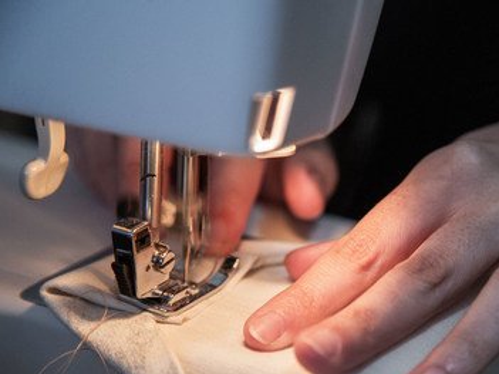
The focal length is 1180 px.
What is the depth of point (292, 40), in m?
0.32
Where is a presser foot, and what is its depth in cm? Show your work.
Position in the image: (158, 272)
Edge pixels: (114, 249), (208, 296)
Size in pixels = sqrt((208 - 114)^2 + (296 - 249)^2) = 105 px
Physical size ≈ 3.3 cm
Distance = focal length * physical size / size in pixels = 1180 * 3.3 / 105 = 37.1 cm
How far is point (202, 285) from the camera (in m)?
0.39
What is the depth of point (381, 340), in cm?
35.7
